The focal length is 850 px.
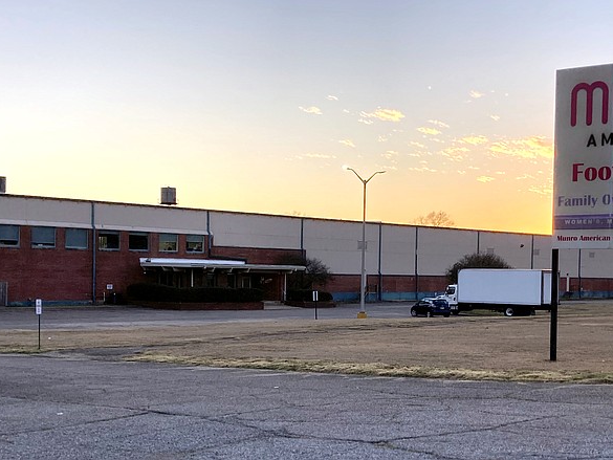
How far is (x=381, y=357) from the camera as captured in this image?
2135cm

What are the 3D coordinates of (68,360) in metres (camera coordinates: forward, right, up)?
(21.76, -6.02, -3.32)

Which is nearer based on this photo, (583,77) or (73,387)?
(73,387)

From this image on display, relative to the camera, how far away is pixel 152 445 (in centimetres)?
946

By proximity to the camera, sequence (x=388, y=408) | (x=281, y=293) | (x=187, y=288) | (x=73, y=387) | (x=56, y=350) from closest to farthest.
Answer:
1. (x=388, y=408)
2. (x=73, y=387)
3. (x=56, y=350)
4. (x=187, y=288)
5. (x=281, y=293)

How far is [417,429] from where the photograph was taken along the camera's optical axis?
10181 mm

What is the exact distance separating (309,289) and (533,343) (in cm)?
5202

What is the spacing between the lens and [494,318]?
49286 millimetres

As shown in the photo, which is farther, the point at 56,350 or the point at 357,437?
the point at 56,350

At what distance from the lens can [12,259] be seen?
204 feet

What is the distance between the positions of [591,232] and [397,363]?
5546 millimetres

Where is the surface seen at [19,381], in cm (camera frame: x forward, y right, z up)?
(1626, -542, -287)

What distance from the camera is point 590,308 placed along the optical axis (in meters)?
68.6

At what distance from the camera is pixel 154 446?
30.8 feet

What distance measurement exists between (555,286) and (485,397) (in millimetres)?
8362

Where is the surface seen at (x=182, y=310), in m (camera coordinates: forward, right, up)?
(62.29, -9.00, -5.88)

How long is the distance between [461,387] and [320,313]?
45.7 m

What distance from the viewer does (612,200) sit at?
19526mm

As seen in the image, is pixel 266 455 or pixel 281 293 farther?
pixel 281 293

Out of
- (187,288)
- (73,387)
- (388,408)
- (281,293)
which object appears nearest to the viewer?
(388,408)

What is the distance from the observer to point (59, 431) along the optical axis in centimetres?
1044

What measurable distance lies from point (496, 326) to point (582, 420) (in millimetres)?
28253

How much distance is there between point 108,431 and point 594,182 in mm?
13555
